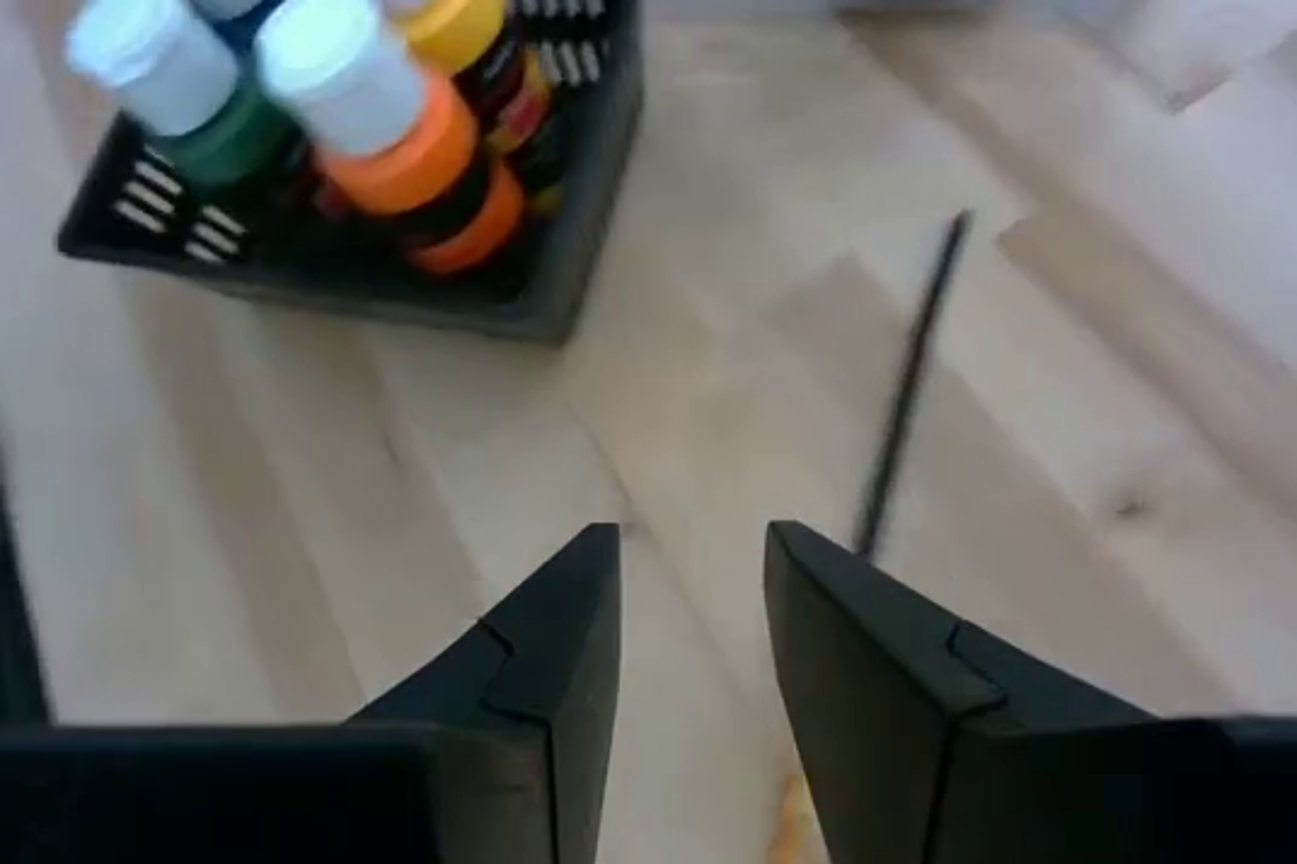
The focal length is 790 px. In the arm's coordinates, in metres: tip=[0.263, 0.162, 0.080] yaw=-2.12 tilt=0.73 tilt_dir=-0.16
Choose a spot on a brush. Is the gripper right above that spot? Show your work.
Brush: pixel (906, 386)
Spot straight below the gripper: (800, 617)
Offset right in the image ≈ 0.029 m
Offset up in the image ≈ 0.058 m
Image right, in the arm's axes = (cos(yaw), sin(yaw)) = (cos(-2.12), sin(-2.12)) = (-0.522, -0.853)
Image up, in the arm's axes = (-sin(yaw), cos(yaw)) = (0.853, -0.522)
Move = offset right × image right + offset up × image up = 0.029 × (-0.522, -0.853) + 0.058 × (0.853, -0.522) = (0.034, -0.055) m
New position = tip + move = (0.263, 0.162) + (0.034, -0.055) = (0.297, 0.107) m
Length of the move = √(0.034² + (-0.055)²) = 0.065 m
Lined up (within 0.02 m)? 0.065 ≥ 0.02, so no
